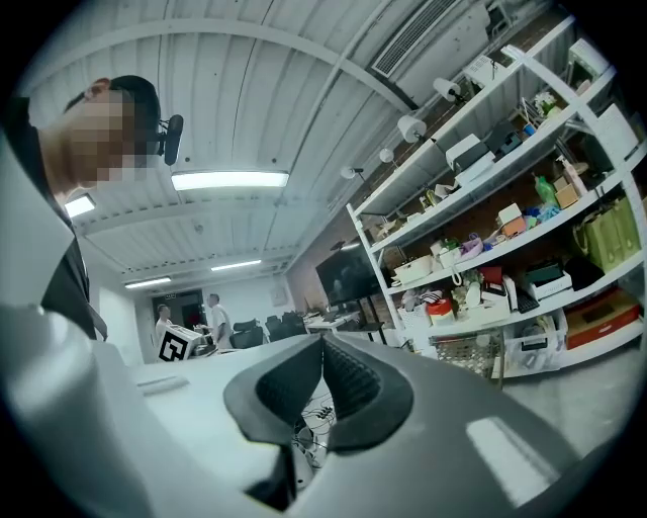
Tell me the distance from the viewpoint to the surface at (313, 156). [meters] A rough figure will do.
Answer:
About 1.80 meters.
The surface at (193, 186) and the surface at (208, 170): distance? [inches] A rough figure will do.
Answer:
About 9 inches.
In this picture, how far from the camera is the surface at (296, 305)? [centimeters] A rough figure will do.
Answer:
About 509 centimeters.
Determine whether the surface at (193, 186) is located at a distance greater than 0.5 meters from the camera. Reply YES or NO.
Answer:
YES.
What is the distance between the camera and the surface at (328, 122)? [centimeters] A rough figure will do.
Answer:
About 139 centimeters.
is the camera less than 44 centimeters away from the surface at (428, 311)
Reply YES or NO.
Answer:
NO.
